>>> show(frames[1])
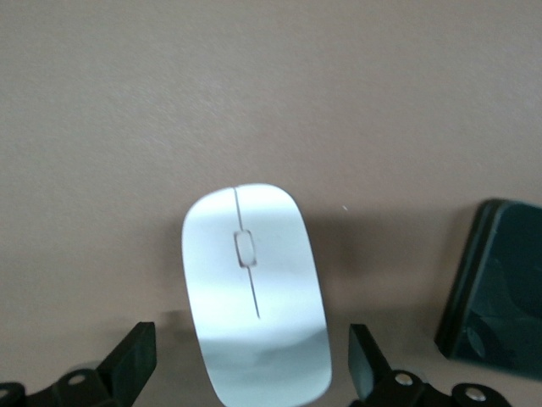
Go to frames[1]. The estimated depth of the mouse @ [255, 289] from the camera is 5.8 in.
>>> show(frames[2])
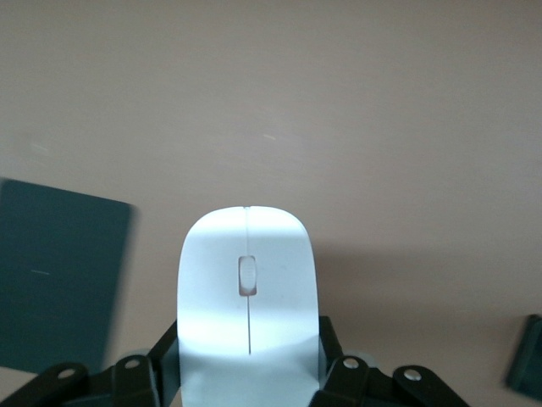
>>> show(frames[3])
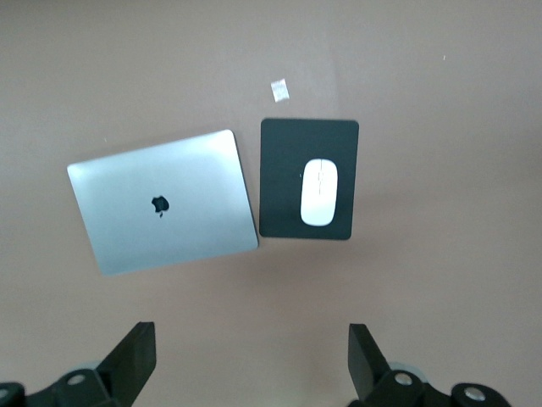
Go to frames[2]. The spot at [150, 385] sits 4.0 in from the camera.
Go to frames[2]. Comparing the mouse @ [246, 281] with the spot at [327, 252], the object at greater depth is the spot at [327, 252].
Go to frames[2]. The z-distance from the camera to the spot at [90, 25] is 13.8 in.
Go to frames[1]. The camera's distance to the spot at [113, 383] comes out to 4.5 in.
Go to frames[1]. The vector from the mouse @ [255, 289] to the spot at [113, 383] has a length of 2.5 in.
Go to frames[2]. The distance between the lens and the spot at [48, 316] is 14.2 in.
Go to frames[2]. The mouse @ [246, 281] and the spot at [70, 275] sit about 12.3 in from each other.
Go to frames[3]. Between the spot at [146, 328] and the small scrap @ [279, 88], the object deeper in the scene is the small scrap @ [279, 88].
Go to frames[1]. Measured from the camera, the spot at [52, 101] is 6.0 in away.
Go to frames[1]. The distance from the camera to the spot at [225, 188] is 6.3 in.
